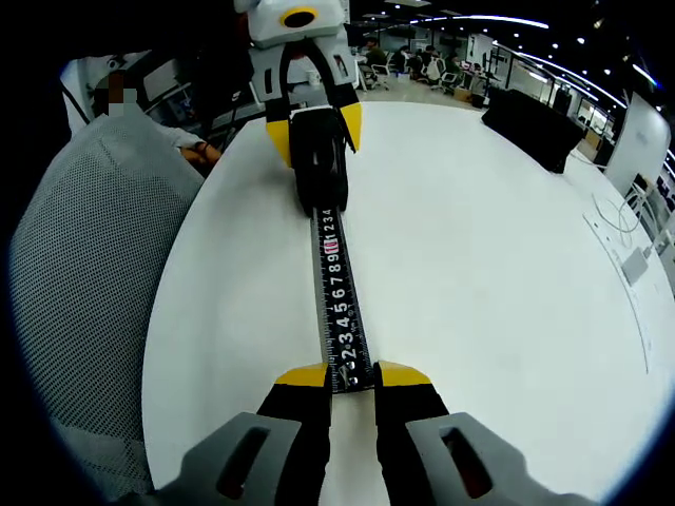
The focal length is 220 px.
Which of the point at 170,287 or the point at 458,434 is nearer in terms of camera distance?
the point at 458,434

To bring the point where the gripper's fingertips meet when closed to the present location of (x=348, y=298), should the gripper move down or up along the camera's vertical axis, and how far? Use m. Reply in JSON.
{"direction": "up", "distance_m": 0.036}

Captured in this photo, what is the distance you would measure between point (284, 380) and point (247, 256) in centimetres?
12.7

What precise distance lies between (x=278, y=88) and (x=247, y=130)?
1.032 ft

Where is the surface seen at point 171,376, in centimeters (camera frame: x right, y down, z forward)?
(-13.5, 9.1, 11.4)

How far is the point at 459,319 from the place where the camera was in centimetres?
13.7

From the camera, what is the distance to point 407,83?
3778 mm

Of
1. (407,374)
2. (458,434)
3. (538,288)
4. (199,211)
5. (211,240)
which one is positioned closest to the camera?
(458,434)

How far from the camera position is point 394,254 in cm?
17.2

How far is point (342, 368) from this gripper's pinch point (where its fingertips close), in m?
0.011

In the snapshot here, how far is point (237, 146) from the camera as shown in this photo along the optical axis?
338mm

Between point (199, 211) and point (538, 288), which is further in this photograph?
point (199, 211)

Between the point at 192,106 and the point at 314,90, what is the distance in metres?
0.681

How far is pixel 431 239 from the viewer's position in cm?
18.0

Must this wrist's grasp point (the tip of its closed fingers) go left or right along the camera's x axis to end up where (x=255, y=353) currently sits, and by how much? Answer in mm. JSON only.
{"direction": "left", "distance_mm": 64}

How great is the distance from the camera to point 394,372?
0.088 m

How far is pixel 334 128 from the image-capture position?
156mm

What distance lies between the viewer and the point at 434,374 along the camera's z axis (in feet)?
0.384

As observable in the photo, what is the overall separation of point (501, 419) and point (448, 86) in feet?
17.629

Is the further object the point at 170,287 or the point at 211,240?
the point at 211,240

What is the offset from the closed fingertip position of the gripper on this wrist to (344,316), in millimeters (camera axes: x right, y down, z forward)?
(-6, -26, 10)

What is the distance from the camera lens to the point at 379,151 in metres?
0.277

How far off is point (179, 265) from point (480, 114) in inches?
28.89

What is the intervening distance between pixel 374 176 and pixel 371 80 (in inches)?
178.84

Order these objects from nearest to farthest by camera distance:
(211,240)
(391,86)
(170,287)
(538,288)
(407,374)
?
1. (407,374)
2. (538,288)
3. (170,287)
4. (211,240)
5. (391,86)

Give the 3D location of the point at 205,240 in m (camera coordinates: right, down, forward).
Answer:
(-0.144, -0.018, 0.195)

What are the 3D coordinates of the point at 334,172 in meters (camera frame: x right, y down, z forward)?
(-0.009, -0.069, 0.169)
